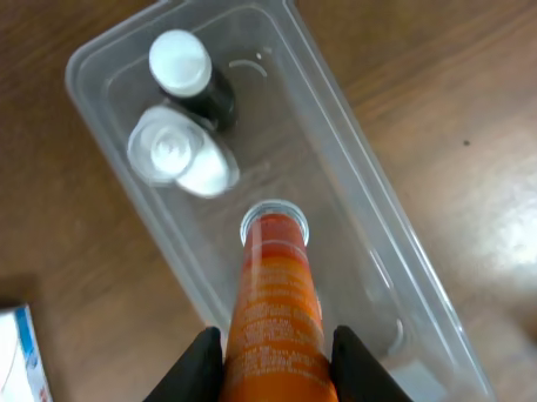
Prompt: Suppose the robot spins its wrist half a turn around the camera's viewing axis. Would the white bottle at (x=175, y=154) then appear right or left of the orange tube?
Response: right

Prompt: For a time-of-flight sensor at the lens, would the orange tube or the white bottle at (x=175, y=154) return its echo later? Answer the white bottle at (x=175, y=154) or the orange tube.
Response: the white bottle

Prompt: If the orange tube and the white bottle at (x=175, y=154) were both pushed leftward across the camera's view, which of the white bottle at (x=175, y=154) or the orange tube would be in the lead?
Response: the white bottle

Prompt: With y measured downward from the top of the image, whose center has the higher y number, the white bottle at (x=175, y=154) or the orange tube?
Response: the orange tube

